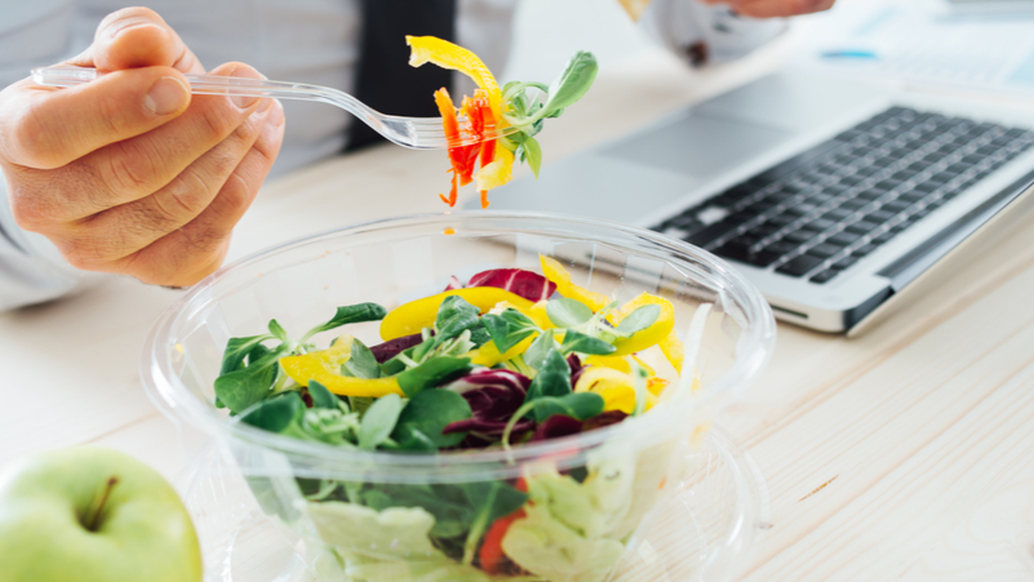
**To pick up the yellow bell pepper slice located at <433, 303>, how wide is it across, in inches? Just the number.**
0.3

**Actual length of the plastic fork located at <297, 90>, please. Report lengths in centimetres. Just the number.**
15.8

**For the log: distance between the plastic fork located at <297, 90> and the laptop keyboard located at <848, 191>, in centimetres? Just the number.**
28.5

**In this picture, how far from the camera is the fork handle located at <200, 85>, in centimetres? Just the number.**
35.3

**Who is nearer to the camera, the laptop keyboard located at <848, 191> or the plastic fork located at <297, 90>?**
plastic fork

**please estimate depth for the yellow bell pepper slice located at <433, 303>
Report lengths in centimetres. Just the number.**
33.6

